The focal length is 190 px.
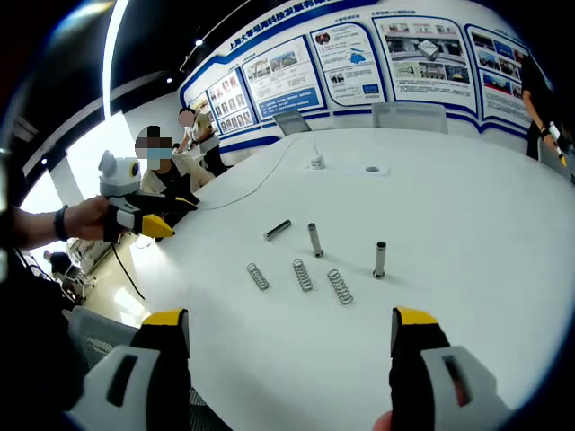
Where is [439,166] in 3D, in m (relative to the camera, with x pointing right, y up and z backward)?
(0.429, 0.162, -0.406)

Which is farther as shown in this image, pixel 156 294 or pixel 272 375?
pixel 156 294

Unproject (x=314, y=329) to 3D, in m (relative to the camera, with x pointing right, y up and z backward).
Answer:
(0.028, -0.126, -0.195)

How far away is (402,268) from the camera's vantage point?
0.734 ft

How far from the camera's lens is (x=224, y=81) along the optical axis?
249.0 cm

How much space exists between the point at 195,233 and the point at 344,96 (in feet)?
7.101

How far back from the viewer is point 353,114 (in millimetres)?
1873

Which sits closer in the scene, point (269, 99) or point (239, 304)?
point (239, 304)

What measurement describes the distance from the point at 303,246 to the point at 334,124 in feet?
7.413

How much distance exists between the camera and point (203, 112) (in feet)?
10.851

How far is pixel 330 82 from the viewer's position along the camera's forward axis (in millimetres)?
1734

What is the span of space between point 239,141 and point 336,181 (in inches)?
131.41

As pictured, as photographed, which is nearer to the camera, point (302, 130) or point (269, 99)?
point (302, 130)

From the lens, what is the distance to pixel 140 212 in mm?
192

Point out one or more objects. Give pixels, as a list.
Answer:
- table [467,224]

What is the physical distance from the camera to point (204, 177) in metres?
1.025

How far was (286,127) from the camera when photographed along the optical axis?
188.2 centimetres

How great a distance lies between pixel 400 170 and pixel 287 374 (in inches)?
20.29
